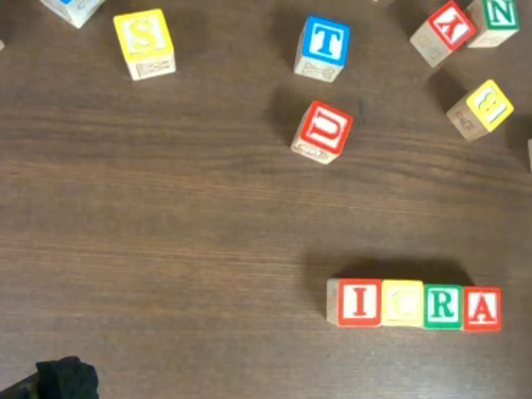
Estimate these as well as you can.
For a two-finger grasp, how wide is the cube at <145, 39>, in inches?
1.2 inches
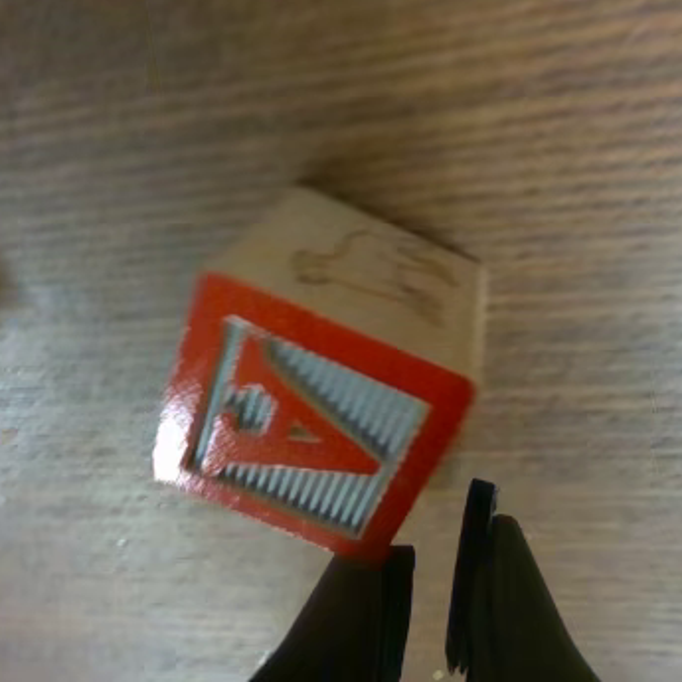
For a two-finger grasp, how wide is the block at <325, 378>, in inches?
1.3 inches
